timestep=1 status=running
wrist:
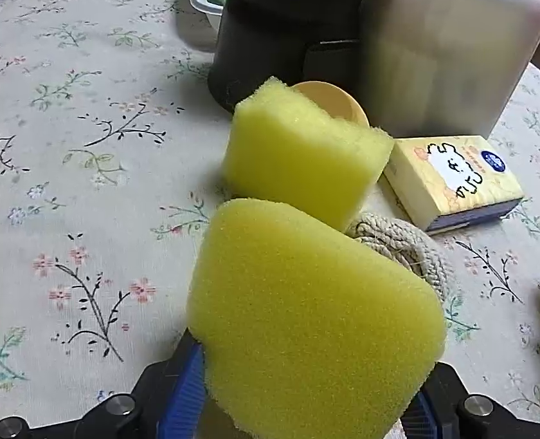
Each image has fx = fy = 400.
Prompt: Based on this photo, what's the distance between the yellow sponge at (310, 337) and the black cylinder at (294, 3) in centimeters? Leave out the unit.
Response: 15.8

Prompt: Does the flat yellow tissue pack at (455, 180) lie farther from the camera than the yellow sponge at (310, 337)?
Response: Yes.

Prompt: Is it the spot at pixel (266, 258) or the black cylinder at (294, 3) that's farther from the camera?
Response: black cylinder at (294, 3)

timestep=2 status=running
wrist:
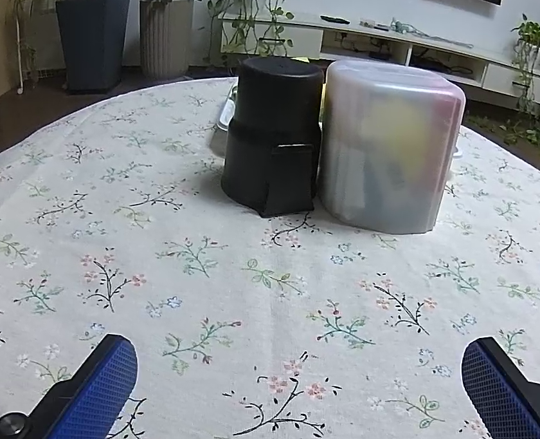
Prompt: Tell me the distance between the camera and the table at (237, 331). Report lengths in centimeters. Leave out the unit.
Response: 22.4

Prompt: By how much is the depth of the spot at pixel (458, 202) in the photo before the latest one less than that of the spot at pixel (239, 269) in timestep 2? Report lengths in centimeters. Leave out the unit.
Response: 8.9

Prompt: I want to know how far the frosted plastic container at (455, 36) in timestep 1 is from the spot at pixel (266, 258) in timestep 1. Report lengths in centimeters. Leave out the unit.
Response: 16.1

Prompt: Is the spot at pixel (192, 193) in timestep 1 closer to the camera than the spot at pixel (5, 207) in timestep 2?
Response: Yes.

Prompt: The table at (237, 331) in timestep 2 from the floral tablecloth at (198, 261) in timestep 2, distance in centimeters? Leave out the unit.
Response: 6.7

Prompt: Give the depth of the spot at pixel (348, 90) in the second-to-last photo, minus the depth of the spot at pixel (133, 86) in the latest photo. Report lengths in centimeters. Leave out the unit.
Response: -175.4

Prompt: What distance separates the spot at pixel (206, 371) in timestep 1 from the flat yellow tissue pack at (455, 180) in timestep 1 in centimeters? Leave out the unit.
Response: 15.5

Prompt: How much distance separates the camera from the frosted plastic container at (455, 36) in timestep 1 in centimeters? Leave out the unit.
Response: 17.3

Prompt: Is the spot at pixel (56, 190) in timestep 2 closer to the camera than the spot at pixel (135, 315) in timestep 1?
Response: No.

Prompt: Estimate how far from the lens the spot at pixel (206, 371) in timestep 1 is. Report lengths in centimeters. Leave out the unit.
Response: 10.3

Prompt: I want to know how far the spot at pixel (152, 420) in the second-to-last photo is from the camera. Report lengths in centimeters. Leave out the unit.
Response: 7.1

